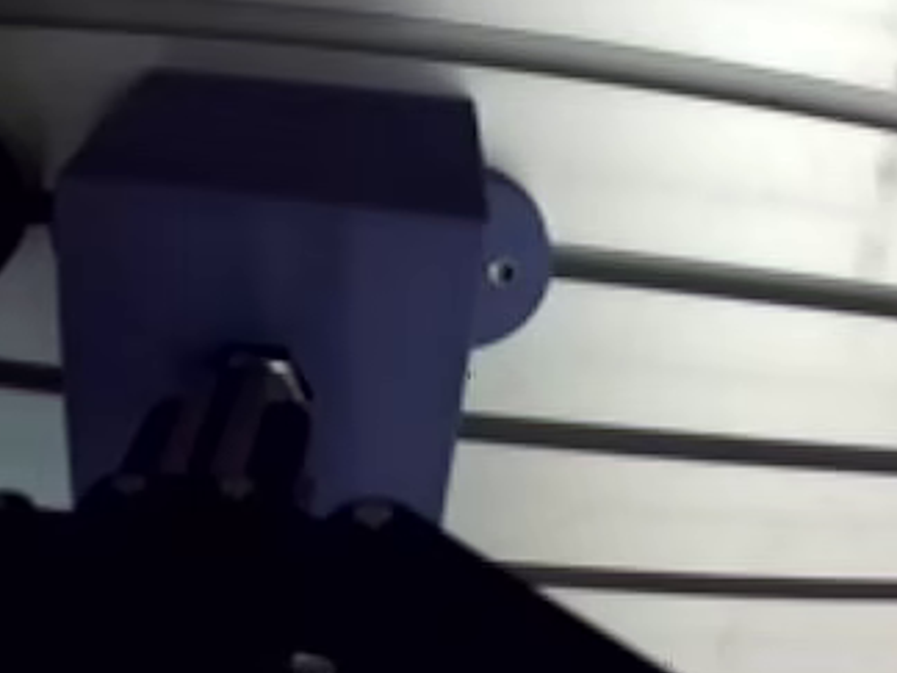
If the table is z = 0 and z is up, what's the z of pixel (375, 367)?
It's 7.0 centimetres up.

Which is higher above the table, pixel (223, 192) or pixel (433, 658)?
Pixel (433, 658) is higher.

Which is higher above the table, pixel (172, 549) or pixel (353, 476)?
It's pixel (172, 549).

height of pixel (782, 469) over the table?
It's 0.0 centimetres up.

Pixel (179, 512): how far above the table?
It's 13.1 centimetres up.

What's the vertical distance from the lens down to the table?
The camera is at 23.1 centimetres.

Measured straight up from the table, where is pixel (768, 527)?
It's 0.0 centimetres up.

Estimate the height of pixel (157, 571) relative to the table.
It's 14.3 centimetres up.

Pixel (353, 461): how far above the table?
It's 7.1 centimetres up.

